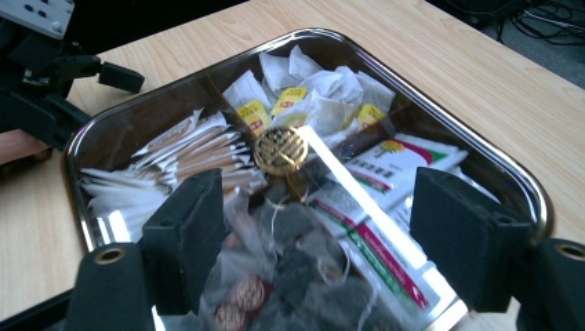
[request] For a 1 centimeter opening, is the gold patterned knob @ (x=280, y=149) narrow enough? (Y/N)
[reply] N.
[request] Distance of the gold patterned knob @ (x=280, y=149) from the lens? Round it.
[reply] 0.18 meters.
